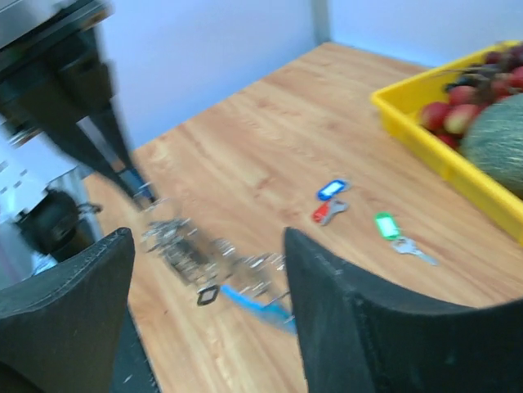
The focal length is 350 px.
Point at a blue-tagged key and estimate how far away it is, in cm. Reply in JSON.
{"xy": [339, 184], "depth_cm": 53.7}
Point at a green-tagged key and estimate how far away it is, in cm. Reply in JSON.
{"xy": [387, 227], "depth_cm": 46.0}
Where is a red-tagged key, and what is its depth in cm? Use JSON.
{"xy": [320, 213], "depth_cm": 51.2}
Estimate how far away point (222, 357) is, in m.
0.410
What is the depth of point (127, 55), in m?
0.752
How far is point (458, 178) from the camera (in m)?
0.447
